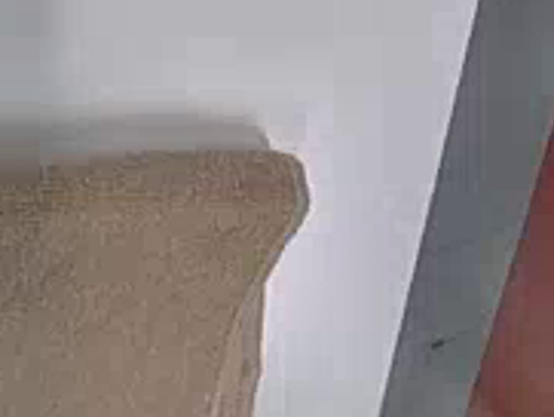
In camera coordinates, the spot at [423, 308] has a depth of 82.5 inches.
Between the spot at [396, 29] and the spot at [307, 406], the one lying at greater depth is the spot at [307, 406].
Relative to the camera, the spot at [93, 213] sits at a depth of 11.0 inches.
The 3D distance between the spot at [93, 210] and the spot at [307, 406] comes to 10.2 inches.
